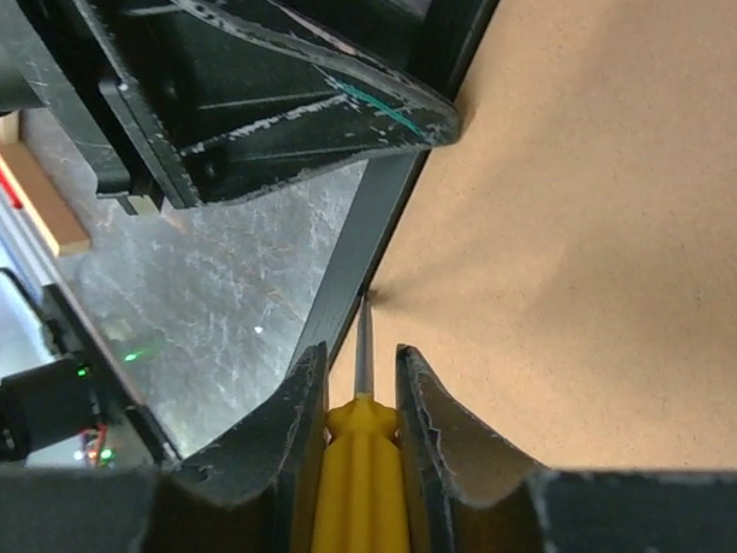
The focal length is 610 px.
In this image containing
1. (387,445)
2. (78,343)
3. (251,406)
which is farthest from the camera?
(78,343)

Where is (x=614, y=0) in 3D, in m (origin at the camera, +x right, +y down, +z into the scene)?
(0.059, -0.066, 0.148)

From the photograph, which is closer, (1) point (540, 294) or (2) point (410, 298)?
(1) point (540, 294)

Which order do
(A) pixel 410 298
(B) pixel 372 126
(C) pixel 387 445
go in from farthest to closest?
(A) pixel 410 298 > (B) pixel 372 126 > (C) pixel 387 445

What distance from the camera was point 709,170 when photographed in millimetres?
141

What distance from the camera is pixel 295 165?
183 millimetres

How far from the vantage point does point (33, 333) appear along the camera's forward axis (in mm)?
588

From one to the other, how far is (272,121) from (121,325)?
0.33 m

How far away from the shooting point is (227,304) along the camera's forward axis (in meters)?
0.34

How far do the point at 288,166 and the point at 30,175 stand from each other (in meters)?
0.39

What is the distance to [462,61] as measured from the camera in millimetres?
179

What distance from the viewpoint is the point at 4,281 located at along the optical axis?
614mm

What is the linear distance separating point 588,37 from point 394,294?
0.346 ft

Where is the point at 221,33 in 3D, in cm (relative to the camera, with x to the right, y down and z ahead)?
(-3.5, -5.8, 14.8)

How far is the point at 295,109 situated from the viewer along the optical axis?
0.553 feet

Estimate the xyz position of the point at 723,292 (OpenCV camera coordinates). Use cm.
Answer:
(8.4, 0.4, 14.4)

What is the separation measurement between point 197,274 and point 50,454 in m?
0.25

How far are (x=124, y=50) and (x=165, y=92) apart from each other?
0.055 feet

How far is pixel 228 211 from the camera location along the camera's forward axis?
0.32m

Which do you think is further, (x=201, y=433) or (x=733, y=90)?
(x=201, y=433)

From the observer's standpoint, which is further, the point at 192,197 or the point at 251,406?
the point at 251,406

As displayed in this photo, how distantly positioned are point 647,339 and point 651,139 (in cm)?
5.1

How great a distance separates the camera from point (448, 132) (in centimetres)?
18.0
